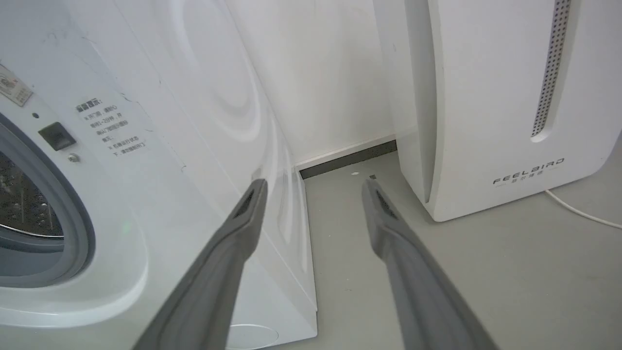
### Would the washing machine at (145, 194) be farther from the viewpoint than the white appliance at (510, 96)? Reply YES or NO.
NO

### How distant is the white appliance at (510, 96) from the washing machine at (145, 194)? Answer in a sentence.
It's about 20.2 in.

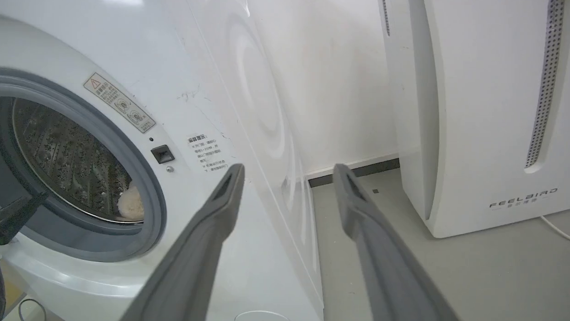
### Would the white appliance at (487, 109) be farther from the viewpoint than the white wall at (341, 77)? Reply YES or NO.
NO

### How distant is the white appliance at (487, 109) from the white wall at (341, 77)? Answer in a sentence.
It's about 16.1 in.

